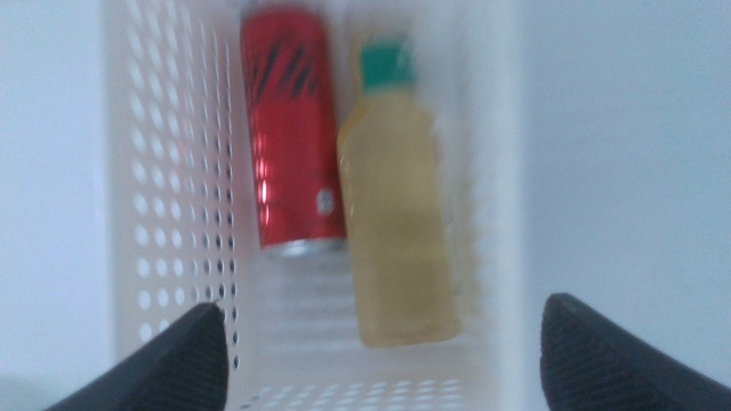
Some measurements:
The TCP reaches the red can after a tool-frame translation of 46mm to the left, 1mm up and 183mm forward.
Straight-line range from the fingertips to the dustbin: 201mm.
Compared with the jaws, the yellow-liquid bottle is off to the right.
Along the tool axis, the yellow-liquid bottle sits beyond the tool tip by 149mm.
